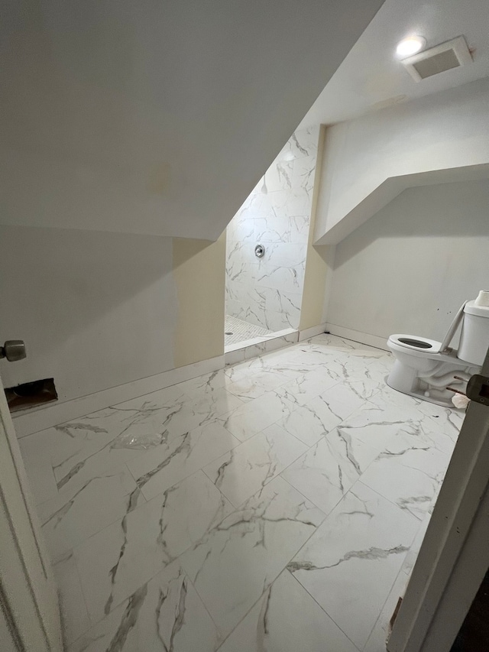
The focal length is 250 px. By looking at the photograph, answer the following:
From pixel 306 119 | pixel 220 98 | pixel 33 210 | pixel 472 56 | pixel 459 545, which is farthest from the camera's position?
pixel 306 119

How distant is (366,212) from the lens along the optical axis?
2.67m

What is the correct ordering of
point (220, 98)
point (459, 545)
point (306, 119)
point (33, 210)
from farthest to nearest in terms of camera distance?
point (306, 119) > point (33, 210) > point (220, 98) > point (459, 545)

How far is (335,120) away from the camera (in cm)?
232

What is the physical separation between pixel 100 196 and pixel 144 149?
33 cm

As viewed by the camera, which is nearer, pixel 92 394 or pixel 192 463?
pixel 192 463

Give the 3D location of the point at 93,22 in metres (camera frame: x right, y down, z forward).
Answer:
(-0.39, -0.79, 0.66)

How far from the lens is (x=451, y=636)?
0.57 m

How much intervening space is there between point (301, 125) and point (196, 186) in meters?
1.92

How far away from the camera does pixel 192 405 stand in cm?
182

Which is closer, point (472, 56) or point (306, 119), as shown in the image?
point (472, 56)

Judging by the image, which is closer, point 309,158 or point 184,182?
point 184,182

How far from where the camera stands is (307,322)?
314cm

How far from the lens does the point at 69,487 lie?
1.20m

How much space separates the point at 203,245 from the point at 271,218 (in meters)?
1.46

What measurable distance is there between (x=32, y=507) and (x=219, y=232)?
1.72 m

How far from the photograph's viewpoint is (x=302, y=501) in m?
1.18

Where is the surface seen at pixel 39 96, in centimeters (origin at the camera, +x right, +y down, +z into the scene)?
(-61, -69, 76)

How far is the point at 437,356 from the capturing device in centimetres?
188

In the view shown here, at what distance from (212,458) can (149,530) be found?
16.5 inches

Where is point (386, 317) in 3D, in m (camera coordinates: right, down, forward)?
(1.61, -0.10, 2.86)

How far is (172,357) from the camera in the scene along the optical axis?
2.00 meters

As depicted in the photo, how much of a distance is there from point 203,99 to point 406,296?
261 centimetres
